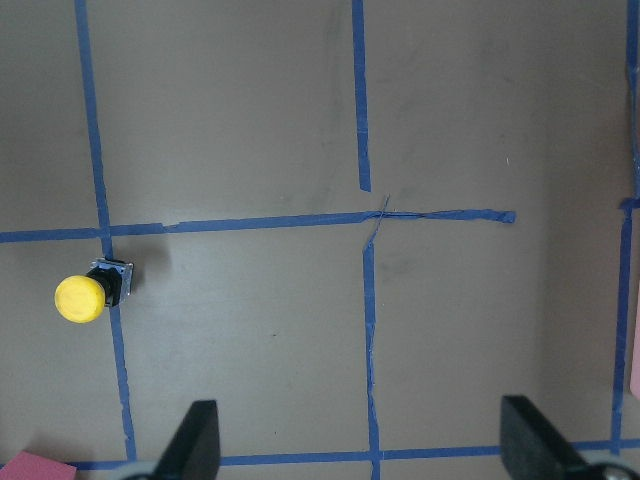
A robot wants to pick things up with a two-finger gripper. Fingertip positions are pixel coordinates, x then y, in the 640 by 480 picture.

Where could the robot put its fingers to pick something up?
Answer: [[78, 260], [114, 321]]

